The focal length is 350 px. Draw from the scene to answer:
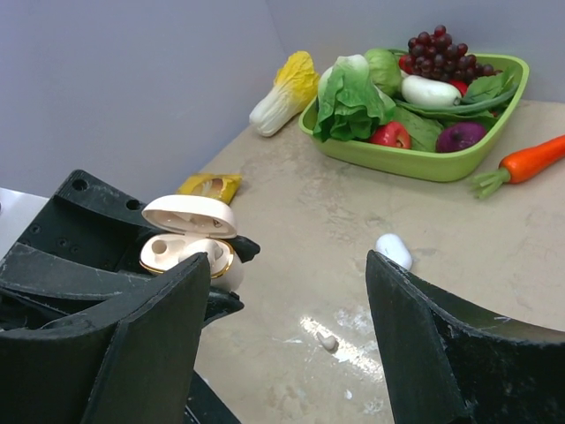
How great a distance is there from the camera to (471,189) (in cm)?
53.3

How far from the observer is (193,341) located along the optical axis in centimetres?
12.4

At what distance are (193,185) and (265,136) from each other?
0.204 metres

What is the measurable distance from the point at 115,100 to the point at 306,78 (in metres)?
0.410

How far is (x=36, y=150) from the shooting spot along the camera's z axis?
62.5 cm

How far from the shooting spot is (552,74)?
1.861 ft

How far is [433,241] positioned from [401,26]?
0.451m

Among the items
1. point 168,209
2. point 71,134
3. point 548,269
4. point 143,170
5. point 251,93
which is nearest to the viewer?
point 168,209

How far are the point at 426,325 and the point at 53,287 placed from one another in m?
0.173

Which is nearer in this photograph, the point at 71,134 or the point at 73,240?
the point at 73,240

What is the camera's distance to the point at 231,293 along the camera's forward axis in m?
0.169

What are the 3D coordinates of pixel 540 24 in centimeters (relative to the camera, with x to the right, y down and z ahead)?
(38.8, -29.8, 53.0)

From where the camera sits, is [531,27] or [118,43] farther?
[118,43]

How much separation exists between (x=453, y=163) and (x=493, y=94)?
152 millimetres

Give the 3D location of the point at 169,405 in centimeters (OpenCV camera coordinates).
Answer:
(-3.5, 5.4, 10.0)

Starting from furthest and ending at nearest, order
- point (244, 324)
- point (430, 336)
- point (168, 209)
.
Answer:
point (244, 324) > point (168, 209) > point (430, 336)

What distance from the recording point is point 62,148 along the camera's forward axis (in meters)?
0.652

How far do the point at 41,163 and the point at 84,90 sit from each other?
0.520 feet

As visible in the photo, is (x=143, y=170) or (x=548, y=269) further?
(x=143, y=170)

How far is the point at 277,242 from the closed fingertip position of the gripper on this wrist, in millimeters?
456

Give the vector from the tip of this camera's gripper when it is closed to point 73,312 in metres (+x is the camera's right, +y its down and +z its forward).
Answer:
(-0.110, 0.031, 0.028)

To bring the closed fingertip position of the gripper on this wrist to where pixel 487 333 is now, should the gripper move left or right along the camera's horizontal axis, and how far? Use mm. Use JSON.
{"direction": "right", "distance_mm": 36}

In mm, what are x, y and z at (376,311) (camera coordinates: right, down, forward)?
(32, 35, 128)

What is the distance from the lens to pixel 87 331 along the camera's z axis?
63 mm

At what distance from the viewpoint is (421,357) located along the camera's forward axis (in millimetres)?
85

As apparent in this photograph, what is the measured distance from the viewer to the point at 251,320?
0.521 metres

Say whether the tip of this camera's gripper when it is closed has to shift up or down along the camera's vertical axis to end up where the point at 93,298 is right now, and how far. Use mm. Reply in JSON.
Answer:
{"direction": "down", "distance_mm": 22}
